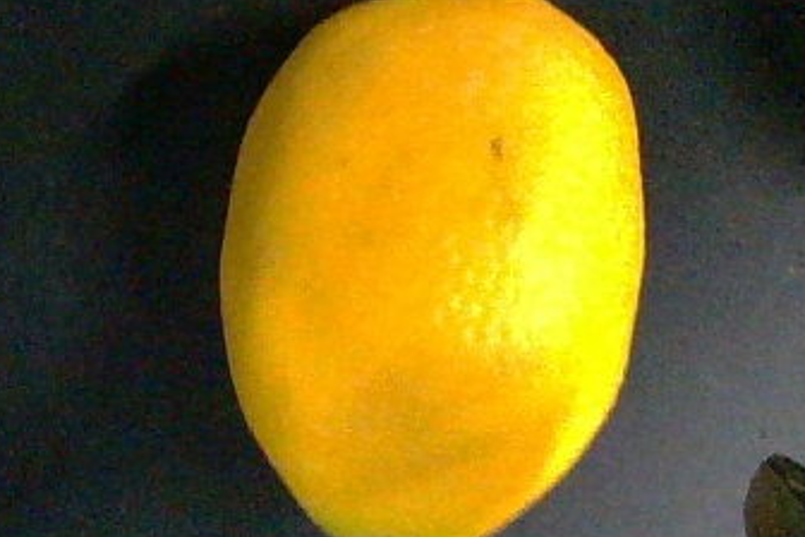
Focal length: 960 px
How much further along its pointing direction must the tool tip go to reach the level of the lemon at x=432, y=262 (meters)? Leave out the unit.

0.029

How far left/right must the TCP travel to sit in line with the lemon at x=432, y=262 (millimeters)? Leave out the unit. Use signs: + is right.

12

